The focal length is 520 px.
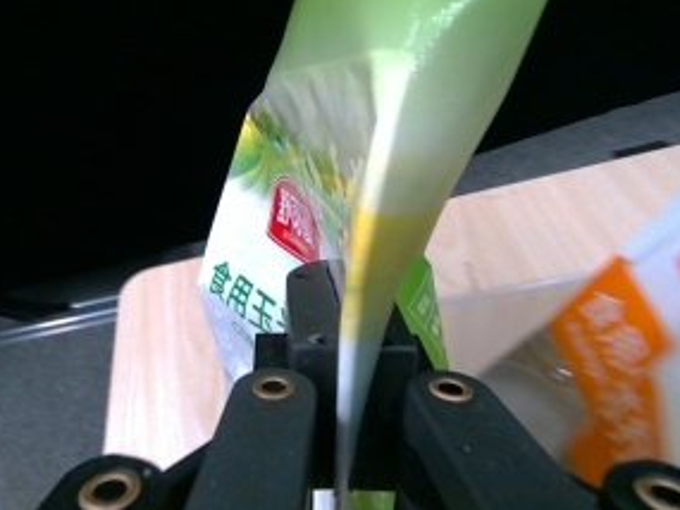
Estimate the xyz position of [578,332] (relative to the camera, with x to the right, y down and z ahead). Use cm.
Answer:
(8.9, 2.9, 20.6)

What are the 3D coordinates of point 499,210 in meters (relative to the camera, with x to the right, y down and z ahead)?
(0.115, -0.032, 0.394)

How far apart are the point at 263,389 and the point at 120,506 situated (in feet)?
0.082

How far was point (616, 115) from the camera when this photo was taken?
1.152 m

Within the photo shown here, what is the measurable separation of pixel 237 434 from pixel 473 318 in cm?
20.0

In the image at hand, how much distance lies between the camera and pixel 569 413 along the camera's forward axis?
0.667ft

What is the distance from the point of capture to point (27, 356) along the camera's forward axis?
111.4cm

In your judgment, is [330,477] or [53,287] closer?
[330,477]

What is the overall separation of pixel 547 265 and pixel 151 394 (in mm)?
273

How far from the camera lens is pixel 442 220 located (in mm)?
393

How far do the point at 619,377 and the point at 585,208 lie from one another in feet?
0.743

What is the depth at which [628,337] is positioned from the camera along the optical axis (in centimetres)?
18.6

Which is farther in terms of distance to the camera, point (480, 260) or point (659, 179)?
point (659, 179)

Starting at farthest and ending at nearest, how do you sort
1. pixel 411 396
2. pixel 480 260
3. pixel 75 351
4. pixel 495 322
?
pixel 75 351 → pixel 480 260 → pixel 495 322 → pixel 411 396

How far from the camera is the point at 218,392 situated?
322 mm

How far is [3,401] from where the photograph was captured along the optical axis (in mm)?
1040

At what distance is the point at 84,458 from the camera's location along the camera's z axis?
946 millimetres

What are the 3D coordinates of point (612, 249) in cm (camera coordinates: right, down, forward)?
(17.6, -0.4, 36.1)

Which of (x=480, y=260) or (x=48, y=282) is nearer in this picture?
(x=480, y=260)

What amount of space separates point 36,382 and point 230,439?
122.8 centimetres

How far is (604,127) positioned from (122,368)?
3.620ft

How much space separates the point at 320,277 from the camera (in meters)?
0.105

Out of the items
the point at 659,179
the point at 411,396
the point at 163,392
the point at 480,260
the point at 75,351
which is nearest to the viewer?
the point at 411,396
